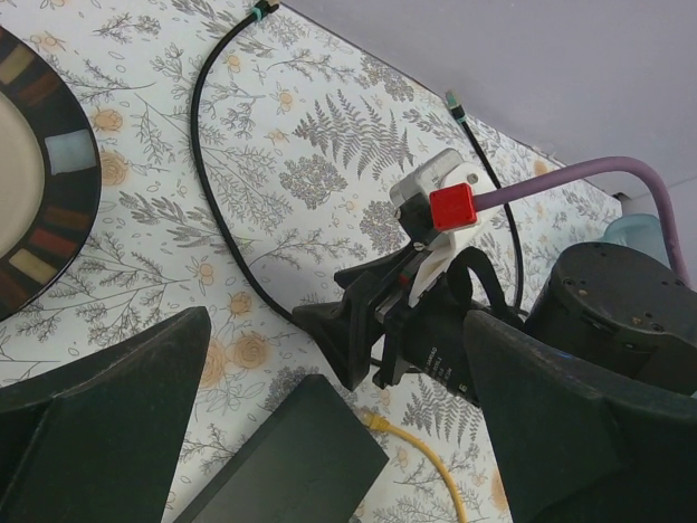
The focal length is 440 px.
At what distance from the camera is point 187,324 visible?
0.429 ft

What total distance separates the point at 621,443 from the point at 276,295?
32.6 cm

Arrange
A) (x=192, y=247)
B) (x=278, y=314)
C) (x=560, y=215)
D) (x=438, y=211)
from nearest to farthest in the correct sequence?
(x=438, y=211)
(x=192, y=247)
(x=278, y=314)
(x=560, y=215)

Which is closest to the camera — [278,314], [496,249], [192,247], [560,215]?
[192,247]

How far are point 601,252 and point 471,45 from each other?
39.6 cm

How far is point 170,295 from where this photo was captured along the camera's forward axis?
32.6 cm

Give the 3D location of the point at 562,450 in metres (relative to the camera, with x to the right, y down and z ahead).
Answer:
(0.042, 0.037, 0.086)

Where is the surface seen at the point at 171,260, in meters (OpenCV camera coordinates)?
(-0.136, 0.000, 0.332)

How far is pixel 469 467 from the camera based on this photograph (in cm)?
45.8

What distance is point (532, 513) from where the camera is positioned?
9.9 cm

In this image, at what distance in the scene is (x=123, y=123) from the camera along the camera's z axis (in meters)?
0.34

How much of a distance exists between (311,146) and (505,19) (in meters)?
0.26

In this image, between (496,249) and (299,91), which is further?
(496,249)

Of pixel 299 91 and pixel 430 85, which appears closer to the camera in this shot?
pixel 299 91

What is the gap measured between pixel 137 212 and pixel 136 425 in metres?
0.26

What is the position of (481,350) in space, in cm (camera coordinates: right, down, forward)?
(4.1, 2.7, 13.5)

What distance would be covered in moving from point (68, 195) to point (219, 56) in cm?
19.6

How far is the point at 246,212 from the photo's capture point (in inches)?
14.87

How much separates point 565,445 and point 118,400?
9.1cm

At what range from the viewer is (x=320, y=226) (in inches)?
16.50

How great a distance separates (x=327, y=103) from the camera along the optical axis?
0.46m

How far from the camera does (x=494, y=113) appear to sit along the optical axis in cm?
62.5

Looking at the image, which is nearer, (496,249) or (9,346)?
(9,346)
